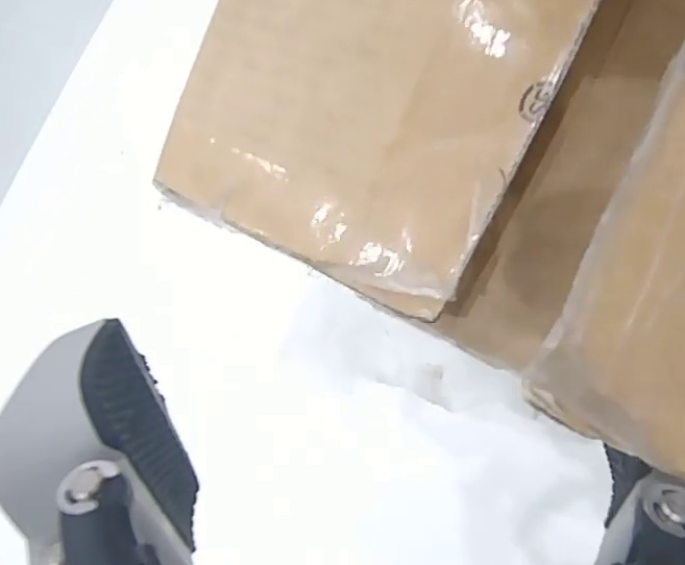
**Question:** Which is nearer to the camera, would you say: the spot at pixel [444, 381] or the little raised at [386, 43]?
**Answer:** The little raised at [386, 43]

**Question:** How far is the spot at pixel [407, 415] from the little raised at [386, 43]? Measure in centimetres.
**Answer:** 22.1 cm

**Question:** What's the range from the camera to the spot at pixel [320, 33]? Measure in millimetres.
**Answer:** 154 mm

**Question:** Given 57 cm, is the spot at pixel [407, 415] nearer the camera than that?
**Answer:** Yes

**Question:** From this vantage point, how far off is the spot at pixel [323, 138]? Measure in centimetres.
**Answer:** 15.0 cm

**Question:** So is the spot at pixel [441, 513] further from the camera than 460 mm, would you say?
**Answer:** No

